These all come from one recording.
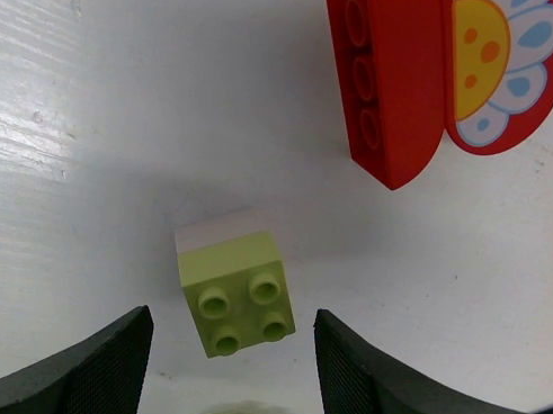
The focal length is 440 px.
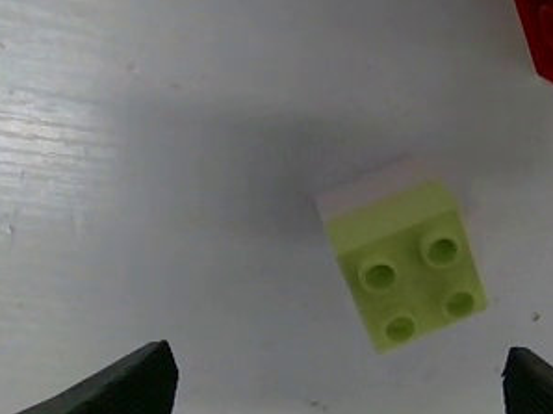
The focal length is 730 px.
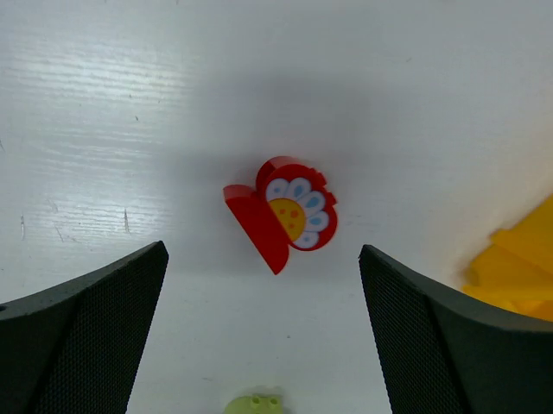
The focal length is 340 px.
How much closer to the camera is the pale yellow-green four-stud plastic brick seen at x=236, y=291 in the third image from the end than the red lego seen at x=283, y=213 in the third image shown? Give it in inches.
3.3
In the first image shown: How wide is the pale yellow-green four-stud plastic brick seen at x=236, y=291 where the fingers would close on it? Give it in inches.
1.2
